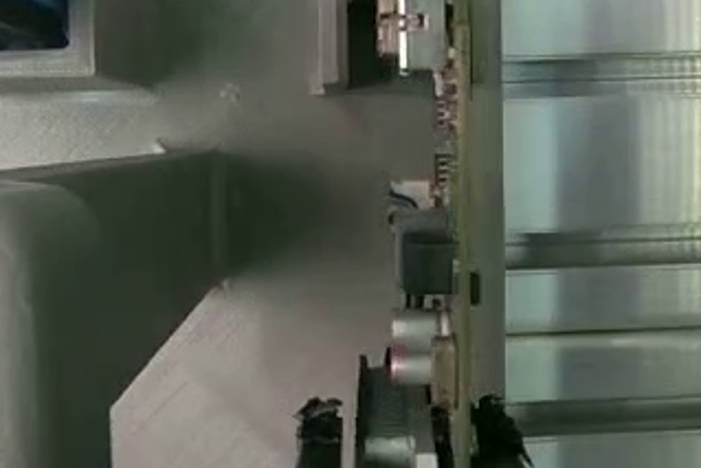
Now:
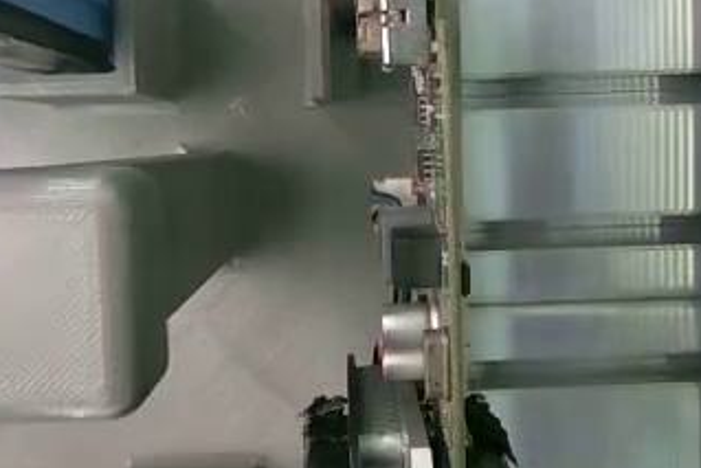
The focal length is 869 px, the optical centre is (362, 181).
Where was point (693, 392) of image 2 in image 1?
out of view
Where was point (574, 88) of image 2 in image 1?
[633, 73]
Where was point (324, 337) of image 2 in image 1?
[333, 375]
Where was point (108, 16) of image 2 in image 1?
out of view
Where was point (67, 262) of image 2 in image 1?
out of view
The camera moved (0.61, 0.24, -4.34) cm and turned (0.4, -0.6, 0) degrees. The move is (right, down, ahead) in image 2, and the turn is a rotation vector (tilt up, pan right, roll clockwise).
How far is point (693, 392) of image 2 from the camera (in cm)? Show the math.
In image 1: out of view, so can't triangulate
Depth ≈ 24.5 cm
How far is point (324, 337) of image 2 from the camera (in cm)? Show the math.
In image 1: (333, 375)
Lens distortion: small
With the camera's turn undone = (333, 375) rotated by (-0.4, 0.6, 0) degrees = (342, 381)
Parallax in y = 381 - 337 = 44 px
Pixels from centre = 381 - 181 = 200 px
Depth = (focal length · move down - pixels from centre · move ahead) / parallax = (869 · 0.24 - 200 · (-4.34)) / 44 = (208.56 - (-868)) / 44 = 1076.56 / 44 = 24.5 cm
